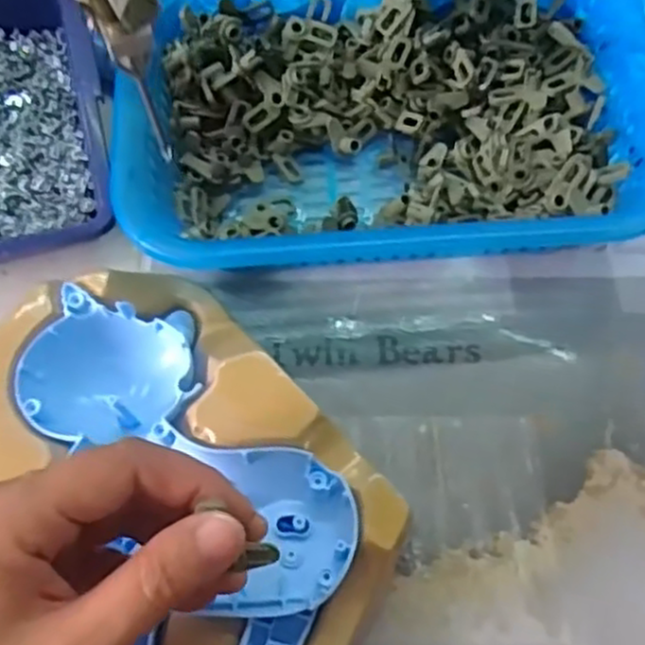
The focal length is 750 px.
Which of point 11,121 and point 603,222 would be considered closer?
point 603,222

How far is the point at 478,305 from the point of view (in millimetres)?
376

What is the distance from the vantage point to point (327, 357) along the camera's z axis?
364 millimetres

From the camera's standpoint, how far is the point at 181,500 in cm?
22.6

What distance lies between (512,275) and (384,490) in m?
0.148

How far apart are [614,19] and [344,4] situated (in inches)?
5.51

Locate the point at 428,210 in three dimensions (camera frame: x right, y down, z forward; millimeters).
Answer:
(51, -54, 365)

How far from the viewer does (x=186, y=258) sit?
0.332m

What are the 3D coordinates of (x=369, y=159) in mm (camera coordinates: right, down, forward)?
(25, -88, 404)

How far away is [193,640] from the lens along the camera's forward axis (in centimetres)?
28.1

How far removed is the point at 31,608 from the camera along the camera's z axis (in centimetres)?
20.2

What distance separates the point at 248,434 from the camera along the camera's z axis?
29.2 centimetres

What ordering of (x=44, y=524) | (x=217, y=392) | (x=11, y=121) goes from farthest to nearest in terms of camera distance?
(x=11, y=121)
(x=217, y=392)
(x=44, y=524)

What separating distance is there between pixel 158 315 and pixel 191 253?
32 mm

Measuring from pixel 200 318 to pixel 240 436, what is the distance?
7.0 cm

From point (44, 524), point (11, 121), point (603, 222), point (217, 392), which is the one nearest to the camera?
point (44, 524)

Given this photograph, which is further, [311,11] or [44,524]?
[311,11]

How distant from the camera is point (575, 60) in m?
0.387

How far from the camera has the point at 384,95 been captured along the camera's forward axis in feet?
1.315

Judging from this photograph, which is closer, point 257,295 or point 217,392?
point 217,392

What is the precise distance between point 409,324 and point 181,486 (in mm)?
176

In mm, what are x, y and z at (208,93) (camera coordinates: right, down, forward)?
(-59, -118, 385)

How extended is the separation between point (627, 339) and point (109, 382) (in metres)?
0.247
